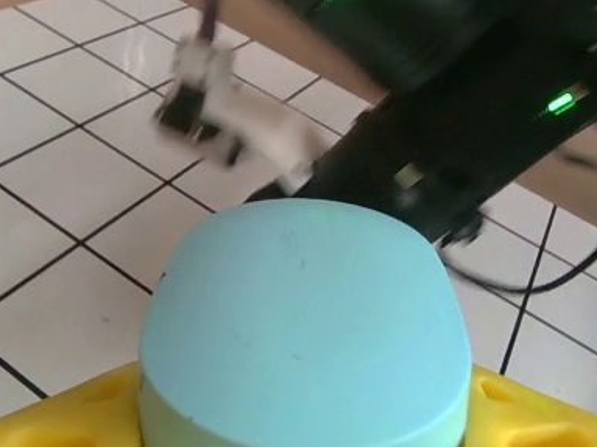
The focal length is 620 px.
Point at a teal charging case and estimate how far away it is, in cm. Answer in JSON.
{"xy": [306, 351], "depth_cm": 6.5}
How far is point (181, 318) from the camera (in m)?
0.070
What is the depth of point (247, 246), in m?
0.080
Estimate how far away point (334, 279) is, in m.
0.075
